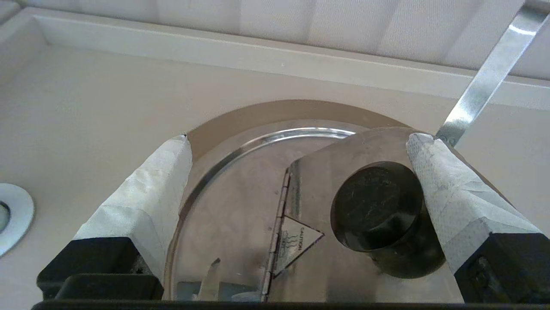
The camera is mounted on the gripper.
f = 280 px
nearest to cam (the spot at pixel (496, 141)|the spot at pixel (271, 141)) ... The spot at pixel (271, 141)
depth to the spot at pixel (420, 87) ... 32.6 cm
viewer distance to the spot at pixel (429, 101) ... 32.2 cm
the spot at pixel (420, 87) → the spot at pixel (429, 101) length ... 2.0 cm
